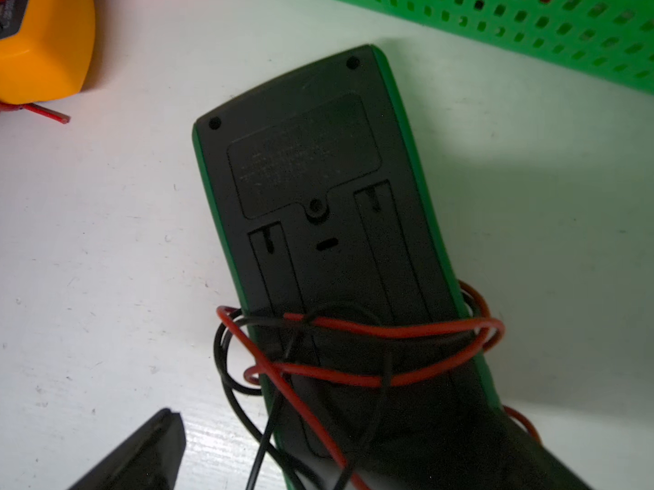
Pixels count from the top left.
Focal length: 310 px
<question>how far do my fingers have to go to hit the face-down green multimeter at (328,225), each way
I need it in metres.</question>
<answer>0.000 m to the left; 0.043 m up; 0.047 m forward</answer>
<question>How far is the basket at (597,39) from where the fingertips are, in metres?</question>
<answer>0.160 m</answer>
